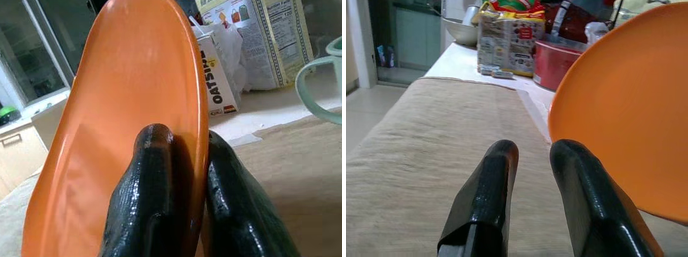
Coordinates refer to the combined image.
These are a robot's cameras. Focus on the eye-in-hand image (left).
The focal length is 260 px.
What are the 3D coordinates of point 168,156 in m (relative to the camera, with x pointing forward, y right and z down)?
(0.071, -0.001, 0.008)

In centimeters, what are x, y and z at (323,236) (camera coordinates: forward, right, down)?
(14.3, 8.2, 5.9)

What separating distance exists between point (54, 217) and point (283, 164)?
202 mm

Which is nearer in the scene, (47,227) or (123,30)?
(123,30)

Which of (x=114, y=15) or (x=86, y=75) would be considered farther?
(x=86, y=75)

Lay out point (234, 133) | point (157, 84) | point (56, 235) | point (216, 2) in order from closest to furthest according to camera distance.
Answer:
1. point (157, 84)
2. point (56, 235)
3. point (234, 133)
4. point (216, 2)

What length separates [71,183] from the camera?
22.6cm

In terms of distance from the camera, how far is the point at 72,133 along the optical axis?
0.255m

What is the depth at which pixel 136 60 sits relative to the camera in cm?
15.6

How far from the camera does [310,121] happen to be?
261 millimetres

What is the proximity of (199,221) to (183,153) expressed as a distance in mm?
22

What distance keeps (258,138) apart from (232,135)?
0.038 metres

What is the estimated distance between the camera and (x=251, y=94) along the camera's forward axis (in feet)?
1.336

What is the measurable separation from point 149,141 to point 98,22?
17.1 centimetres

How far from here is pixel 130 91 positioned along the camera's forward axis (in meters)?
0.160

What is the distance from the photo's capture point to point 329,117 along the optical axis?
0.223 meters

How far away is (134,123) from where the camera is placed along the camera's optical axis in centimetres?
15.1

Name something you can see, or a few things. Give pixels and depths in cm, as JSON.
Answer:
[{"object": "plate", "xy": [129, 117], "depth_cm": 15.7}]
